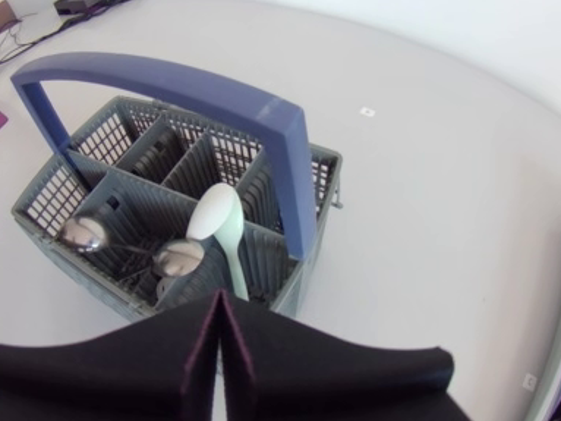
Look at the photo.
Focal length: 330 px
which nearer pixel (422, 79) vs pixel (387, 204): Pixel (387, 204).
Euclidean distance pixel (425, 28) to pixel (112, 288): 64.6 cm.
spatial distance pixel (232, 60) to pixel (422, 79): 31.3 cm.
